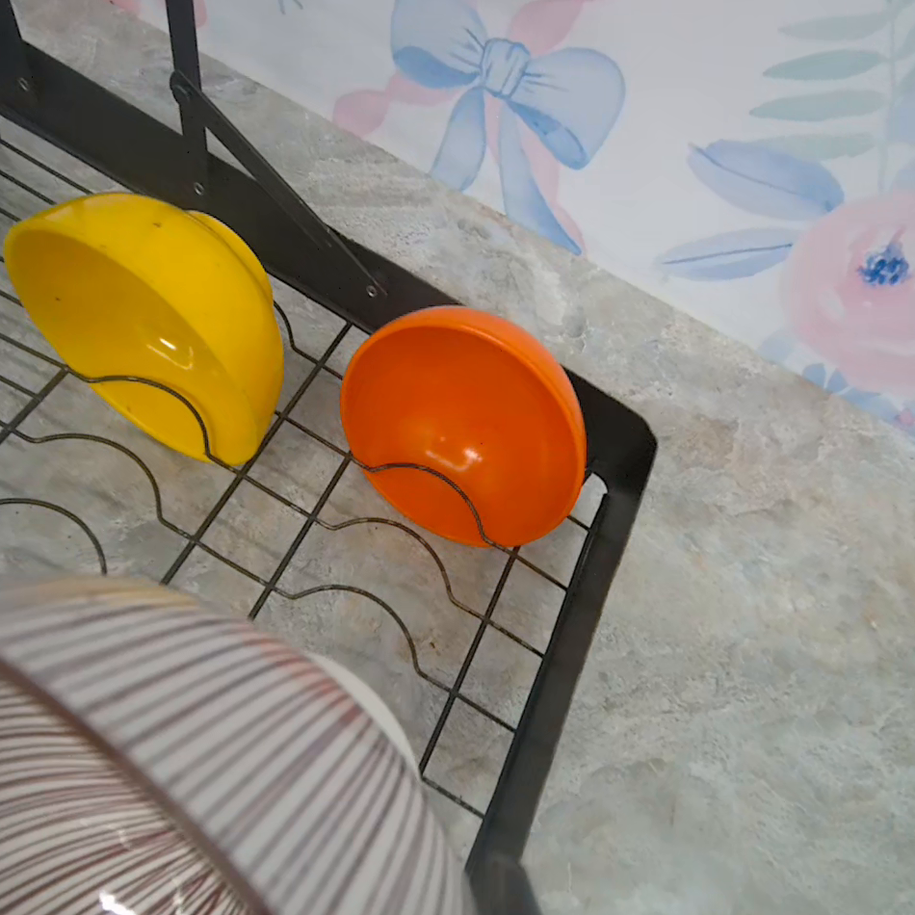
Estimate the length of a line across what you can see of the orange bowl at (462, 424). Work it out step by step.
Actual size ≈ 10.8 cm
Edges: (370, 338), (567, 516)
Apparent size = √((567 - 370)² + (516 - 338)²) = 266 px
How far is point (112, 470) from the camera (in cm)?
30.2
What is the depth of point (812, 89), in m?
0.333
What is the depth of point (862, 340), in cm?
42.5
